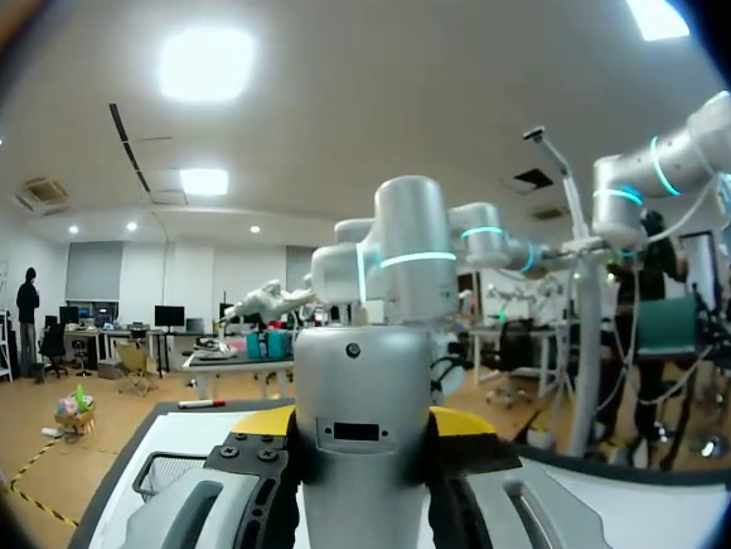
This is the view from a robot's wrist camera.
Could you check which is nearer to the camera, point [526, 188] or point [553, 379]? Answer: Point [553, 379]
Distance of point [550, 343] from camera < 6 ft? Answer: No
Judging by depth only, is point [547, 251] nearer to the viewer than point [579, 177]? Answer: Yes
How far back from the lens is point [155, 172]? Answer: 7.4 ft
